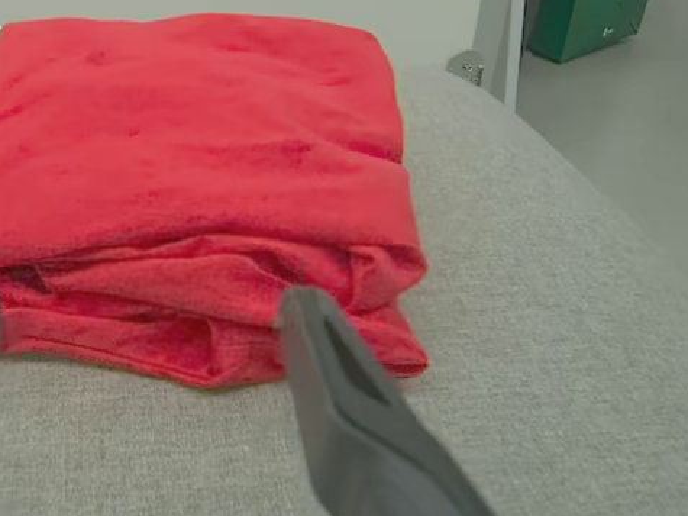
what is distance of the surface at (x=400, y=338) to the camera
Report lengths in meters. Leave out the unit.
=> 0.234
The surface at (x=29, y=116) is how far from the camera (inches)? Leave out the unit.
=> 9.9
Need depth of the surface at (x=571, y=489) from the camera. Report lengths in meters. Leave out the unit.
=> 0.229
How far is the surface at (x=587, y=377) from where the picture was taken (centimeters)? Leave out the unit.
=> 26.4
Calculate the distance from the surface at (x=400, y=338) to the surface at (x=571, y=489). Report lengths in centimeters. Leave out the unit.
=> 6.0
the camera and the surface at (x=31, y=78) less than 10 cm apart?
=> No
